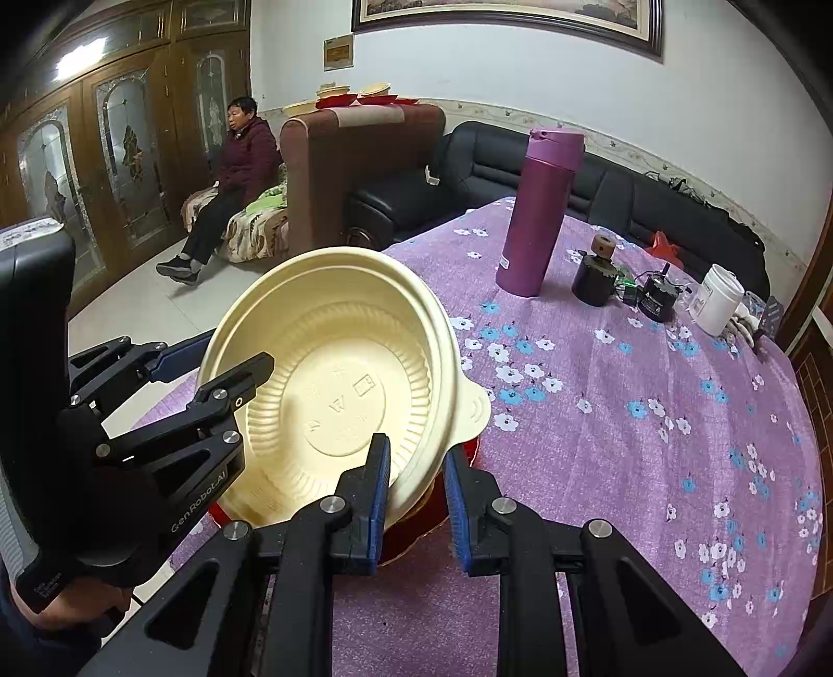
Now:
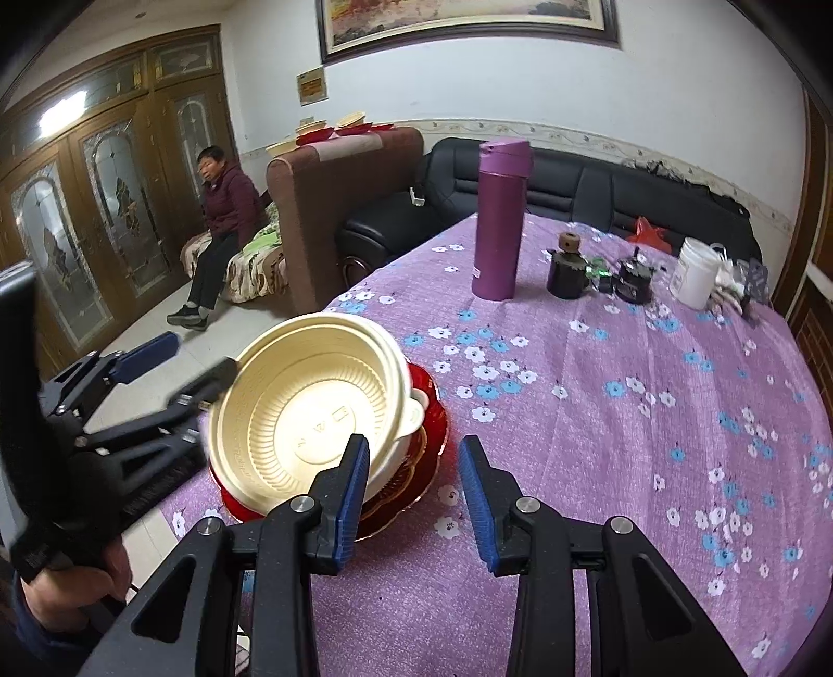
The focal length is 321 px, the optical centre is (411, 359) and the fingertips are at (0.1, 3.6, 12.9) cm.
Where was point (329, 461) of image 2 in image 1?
[351, 452]
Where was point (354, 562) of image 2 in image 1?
[360, 583]
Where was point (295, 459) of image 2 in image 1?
[308, 448]
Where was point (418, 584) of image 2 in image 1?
[427, 610]
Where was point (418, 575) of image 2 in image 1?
[428, 600]
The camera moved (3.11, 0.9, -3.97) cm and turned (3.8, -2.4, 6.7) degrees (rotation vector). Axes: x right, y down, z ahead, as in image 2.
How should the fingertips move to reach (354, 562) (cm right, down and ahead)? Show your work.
In image 1: (360, 583)
Lens distortion: too large to triangulate
Estimated depth ≈ 20.1 cm
Right of the camera ≈ -4.3 cm
Down from the camera ≈ 15.1 cm
From the fingertips = (right, down, depth) − fingertips = (-4.3, 15.1, 20.1) − (0.1, 3.6, 12.9) = (-4.4, 11.5, 7.2) cm
Between the fingers? no
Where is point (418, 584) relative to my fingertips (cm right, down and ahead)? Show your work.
In image 1: (427, 610)
Lens distortion: too large to triangulate
Estimated depth ≈ 18.7 cm
Right of the camera ≈ 0.5 cm
Down from the camera ≈ 16.0 cm
From the fingertips = (right, down, depth) − fingertips = (0.5, 16.0, 18.7) − (0.1, 3.6, 12.9) = (0.4, 12.4, 5.8) cm
Between the fingers? no
